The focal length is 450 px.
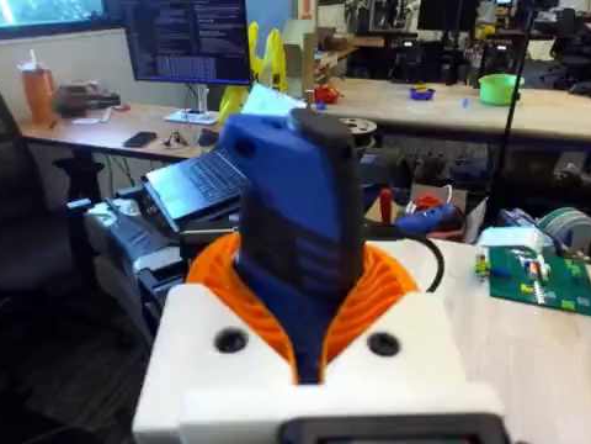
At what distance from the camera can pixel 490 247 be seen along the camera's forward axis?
0.863 metres

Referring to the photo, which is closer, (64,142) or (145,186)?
(145,186)

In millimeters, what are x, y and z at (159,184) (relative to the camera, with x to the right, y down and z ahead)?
(-339, -94, 1121)

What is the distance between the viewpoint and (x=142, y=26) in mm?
1914

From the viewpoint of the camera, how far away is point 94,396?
5.216 feet

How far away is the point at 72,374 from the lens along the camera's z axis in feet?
5.495

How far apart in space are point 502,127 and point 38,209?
201.0cm

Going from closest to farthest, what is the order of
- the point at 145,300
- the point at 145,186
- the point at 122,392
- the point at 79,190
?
the point at 145,300 → the point at 145,186 → the point at 122,392 → the point at 79,190

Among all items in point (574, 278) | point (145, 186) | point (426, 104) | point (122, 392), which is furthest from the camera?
point (426, 104)

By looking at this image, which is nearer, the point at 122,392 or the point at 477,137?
the point at 122,392

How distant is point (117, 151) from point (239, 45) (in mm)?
630

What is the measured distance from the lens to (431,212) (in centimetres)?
108.7

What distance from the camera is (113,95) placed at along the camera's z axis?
224.1cm

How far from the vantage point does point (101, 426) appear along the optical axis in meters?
1.481

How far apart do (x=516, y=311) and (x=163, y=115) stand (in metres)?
1.779

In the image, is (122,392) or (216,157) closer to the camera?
(216,157)

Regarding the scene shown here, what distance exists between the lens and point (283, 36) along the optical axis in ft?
7.366

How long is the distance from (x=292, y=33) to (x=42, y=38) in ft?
4.062

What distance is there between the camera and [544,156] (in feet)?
7.994

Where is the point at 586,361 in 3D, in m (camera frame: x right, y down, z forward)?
(0.386, 0.186, 0.601)

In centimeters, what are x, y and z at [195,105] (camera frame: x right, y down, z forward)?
(-47.8, -55.6, 213.5)

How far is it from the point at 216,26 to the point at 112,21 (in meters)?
1.176

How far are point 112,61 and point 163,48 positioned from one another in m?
0.898
